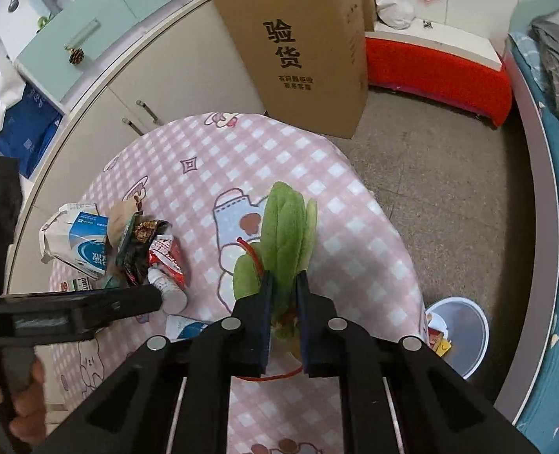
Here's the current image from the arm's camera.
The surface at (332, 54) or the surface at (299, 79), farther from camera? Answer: surface at (299, 79)
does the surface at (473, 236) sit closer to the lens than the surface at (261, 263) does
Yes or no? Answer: no
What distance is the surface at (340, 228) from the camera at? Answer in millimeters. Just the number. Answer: 188
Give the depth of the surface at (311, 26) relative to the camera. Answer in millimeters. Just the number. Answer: 582
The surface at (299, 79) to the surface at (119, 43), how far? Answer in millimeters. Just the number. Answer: 706
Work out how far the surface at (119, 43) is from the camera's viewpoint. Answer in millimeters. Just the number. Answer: 473
